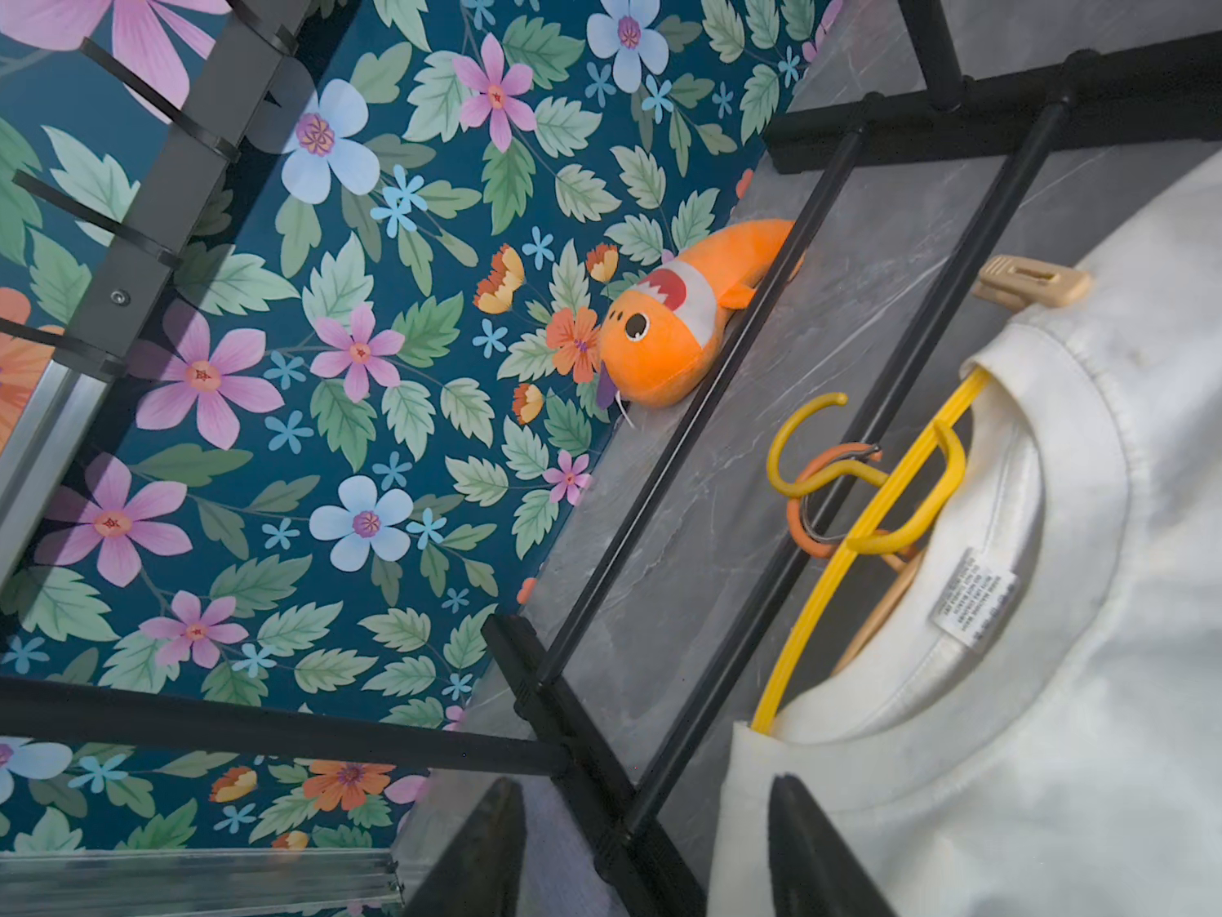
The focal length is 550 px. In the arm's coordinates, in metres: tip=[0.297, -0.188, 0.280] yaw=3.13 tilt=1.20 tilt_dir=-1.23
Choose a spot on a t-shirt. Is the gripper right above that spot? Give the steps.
T-shirt: pixel (1155, 787)
Spot straight below the gripper: (913, 839)
Gap right in the image: about 0.065 m
Gap up in the image: about 0.008 m
Image right, in the arm's axes = (cos(yaw), sin(yaw)) = (cos(3.13), sin(3.13)) = (-1.000, 0.012)
Image up, in the arm's axes = (-sin(yaw), cos(yaw)) = (-0.012, -1.000)
Move = gap right * image right + gap up * image up = 0.065 * (-1.000, 0.012) + 0.008 * (-0.012, -1.000) = (-0.065, -0.007) m
Goal = tip + move = (0.297, -0.188) + (-0.065, -0.007) = (0.232, -0.195) m
Length of the move = sqrt((-0.065)^2 + (-0.007)^2) = 0.065 m
Lined up (within 0.02 m)? 0.065 >= 0.02, so no
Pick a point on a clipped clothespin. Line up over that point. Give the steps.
Clipped clothespin: pixel (1019, 280)
Spot straight below the gripper: (913, 839)
Gap right in the image: about 0.093 m
Gap up in the image: about 0.191 m
Image right, in the arm's axes = (cos(yaw), sin(yaw)) = (cos(3.13), sin(3.13)) = (-1.000, 0.012)
Image up, in the arm's axes = (-sin(yaw), cos(yaw)) = (-0.012, -1.000)
Move = gap right * image right + gap up * image up = 0.093 * (-1.000, 0.012) + 0.191 * (-0.012, -1.000) = (-0.095, -0.190) m
Goal = tip + move = (0.297, -0.188) + (-0.095, -0.190) = (0.202, -0.378) m
Length of the move = sqrt((-0.095)^2 + (-0.190)^2) = 0.212 m
Lined up to begin with (within 0.02 m)? 0.212 >= 0.02, so no
